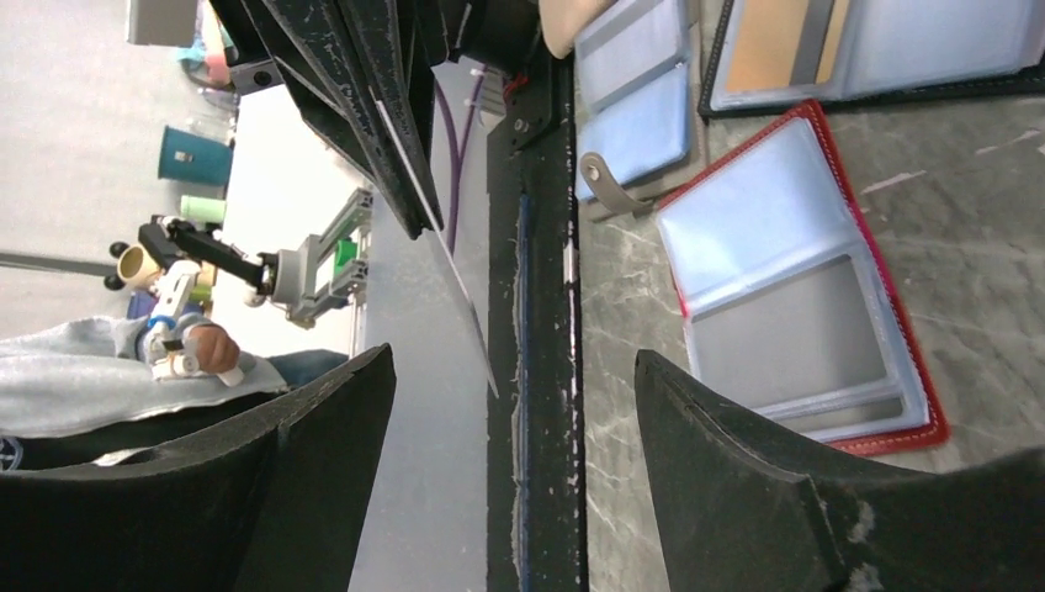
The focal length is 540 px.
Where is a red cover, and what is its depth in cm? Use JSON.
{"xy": [923, 437], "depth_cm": 19.8}
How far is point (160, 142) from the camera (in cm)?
244.5
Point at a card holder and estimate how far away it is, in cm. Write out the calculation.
Position in the image: (789, 301)
Edge pixels: (688, 346), (883, 268)
Span in pixels = √((883 - 688)² + (346 - 268)²) = 210 px
Actual span ≈ 9.6 cm
Depth = focal length × actual span / span in pixels = 540 × 9.6 / 210 = 24.7 cm
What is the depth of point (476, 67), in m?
0.582
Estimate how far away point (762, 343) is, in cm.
24.6
